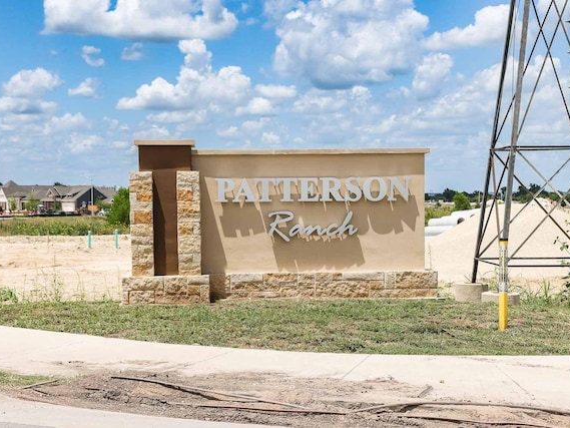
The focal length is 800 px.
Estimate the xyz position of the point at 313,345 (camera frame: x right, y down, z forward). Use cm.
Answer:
(42, 196, 1194)

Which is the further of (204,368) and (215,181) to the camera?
(215,181)

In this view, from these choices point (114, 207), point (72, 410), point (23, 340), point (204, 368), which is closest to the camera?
point (72, 410)

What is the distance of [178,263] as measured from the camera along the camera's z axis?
16922 mm

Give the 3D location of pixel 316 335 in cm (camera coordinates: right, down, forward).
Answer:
(49, 191, 1264)

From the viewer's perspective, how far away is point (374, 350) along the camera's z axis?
11.5 meters

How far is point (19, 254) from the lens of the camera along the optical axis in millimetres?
36035

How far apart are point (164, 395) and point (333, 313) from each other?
639cm

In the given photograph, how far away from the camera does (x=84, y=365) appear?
10.7m

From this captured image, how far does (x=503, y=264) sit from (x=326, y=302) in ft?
14.3

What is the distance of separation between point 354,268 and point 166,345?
253 inches

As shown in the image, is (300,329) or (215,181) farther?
(215,181)

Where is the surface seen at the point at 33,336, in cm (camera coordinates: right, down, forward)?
(-406, 197, 1299)

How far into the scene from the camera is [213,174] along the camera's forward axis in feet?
56.7

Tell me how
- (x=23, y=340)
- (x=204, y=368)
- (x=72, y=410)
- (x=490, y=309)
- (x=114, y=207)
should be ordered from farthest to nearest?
(x=114, y=207), (x=490, y=309), (x=23, y=340), (x=204, y=368), (x=72, y=410)

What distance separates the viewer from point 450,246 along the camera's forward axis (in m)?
31.7

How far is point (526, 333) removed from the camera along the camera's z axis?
41.7 feet

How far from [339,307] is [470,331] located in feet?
11.1

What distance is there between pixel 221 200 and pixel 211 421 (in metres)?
9.72

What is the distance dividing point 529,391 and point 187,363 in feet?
14.4

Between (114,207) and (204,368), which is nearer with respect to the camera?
(204,368)

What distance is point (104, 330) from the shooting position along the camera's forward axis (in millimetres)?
13502

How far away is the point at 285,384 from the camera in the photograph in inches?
366
